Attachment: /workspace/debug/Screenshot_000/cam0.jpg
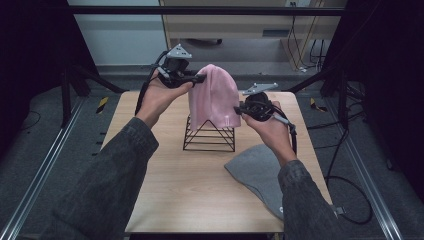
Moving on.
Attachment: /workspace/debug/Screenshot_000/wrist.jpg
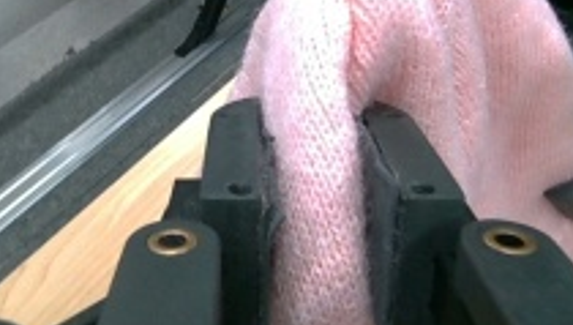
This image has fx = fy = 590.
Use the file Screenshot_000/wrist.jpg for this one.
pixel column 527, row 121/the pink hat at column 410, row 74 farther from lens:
pixel column 527, row 121
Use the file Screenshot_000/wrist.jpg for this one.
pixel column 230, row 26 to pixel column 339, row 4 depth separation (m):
1.408
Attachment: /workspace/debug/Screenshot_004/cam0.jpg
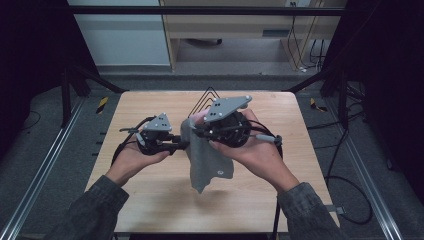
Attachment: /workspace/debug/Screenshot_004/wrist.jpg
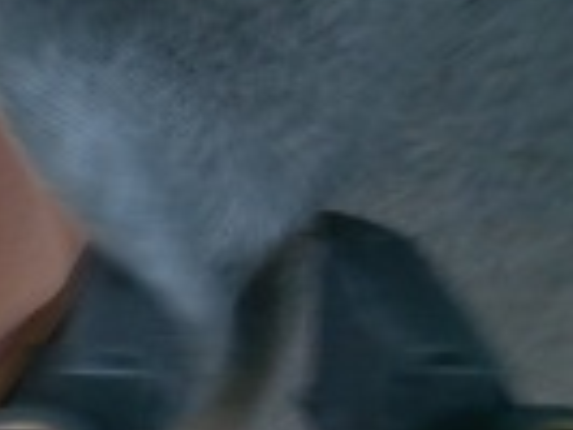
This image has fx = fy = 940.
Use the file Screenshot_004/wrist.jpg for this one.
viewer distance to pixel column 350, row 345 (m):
0.092
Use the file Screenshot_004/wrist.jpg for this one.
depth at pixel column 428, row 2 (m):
0.118
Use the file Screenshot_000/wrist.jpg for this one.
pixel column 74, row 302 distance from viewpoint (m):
0.413
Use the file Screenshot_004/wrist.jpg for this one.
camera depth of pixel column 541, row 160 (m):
0.130
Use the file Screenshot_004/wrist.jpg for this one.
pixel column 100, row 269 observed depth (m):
0.094
